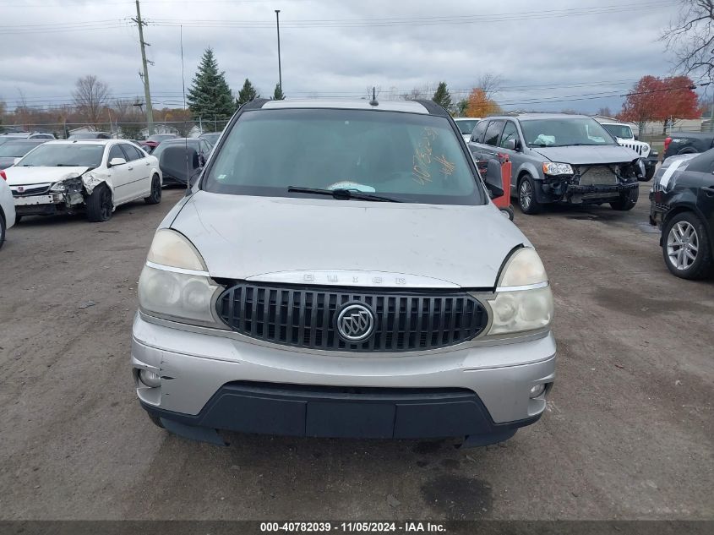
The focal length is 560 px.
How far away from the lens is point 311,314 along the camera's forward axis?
2342mm

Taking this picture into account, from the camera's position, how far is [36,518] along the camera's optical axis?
250cm

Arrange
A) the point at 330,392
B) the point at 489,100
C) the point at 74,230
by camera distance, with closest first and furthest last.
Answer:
the point at 330,392, the point at 74,230, the point at 489,100

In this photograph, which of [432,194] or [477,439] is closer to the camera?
[477,439]

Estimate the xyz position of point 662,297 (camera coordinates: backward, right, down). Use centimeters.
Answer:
(-596, 326, 32)

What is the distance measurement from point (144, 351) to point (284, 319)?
66cm

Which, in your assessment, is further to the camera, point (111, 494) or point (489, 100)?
point (489, 100)

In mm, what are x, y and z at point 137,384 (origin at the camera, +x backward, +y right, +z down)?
(-2584, -1015, 543)

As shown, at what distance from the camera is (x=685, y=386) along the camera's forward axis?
391cm

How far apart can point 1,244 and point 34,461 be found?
6579mm

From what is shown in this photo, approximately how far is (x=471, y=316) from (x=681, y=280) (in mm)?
5315

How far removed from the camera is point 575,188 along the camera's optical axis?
34.0ft

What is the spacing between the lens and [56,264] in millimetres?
7391

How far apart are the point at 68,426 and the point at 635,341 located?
14.1 feet

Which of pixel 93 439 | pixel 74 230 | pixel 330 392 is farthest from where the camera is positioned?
pixel 74 230

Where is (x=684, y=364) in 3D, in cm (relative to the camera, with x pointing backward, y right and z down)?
(-427, 250, 74)

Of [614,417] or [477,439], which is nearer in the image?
[477,439]

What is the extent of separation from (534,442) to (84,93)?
6219cm

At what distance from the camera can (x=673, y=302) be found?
576 centimetres

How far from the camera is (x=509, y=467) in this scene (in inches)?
117

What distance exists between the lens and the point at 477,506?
8.69 ft

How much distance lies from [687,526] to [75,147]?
39.3 ft

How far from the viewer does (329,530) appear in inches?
97.4
